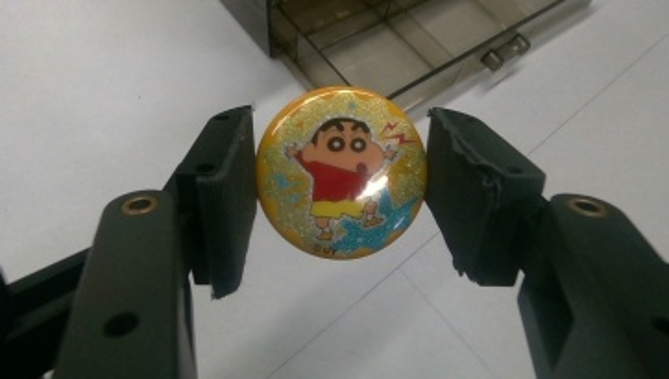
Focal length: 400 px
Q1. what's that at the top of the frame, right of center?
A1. clear smoky plastic box with compartments

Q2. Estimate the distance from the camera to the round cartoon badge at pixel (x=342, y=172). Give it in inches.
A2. Roughly 4.1 inches.

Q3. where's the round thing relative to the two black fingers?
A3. between them

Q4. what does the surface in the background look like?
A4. It's a plain, light whitish-grey flat surface with a few thin seam lines.

